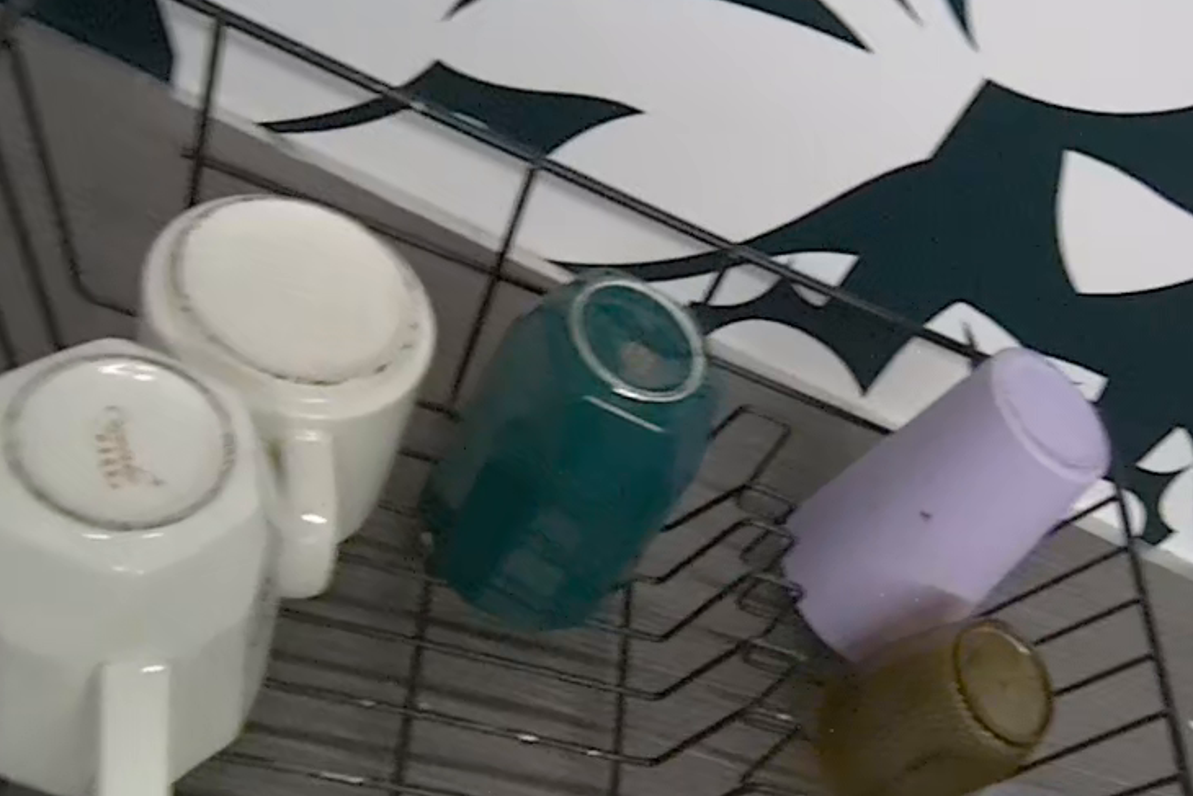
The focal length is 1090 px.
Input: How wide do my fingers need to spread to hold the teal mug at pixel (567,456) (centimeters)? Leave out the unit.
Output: 7.3
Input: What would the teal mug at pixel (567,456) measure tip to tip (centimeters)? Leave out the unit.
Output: 12.7
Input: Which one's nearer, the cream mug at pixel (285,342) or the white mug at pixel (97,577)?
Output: white mug
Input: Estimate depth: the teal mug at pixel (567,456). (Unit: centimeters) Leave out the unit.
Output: 34.4
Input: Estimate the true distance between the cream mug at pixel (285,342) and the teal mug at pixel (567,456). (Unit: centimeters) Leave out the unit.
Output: 8.7
